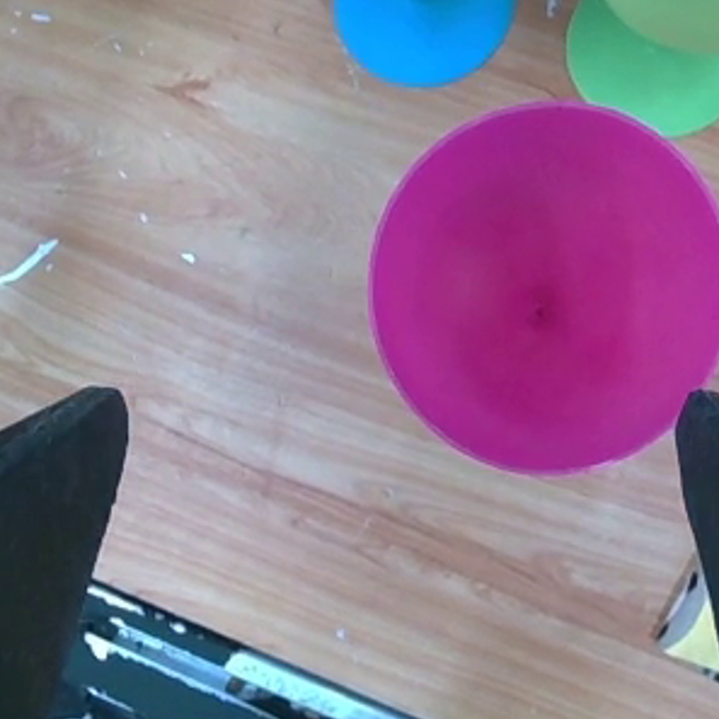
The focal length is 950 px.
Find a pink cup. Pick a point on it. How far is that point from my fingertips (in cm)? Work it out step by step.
Where the fingertips would meet: at (397, 418), depth: about 14.9 cm
Pink cup: at (550, 289), depth: about 31.0 cm
Ahead = object depth - fingertip depth = 31.0 - 14.9 = 16.1 cm
Right of the fingertips: about 4.3 cm
Down from the fingertips: about -2.1 cm
Straight-line distance = sqrt(ahead^2 + right^2 + down^2) = sqrt(16.1^2 + 4.3^2 + (-2.1)^2) = 16.8 cm
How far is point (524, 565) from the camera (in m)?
0.370
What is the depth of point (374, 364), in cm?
38.0
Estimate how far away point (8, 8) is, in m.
0.407
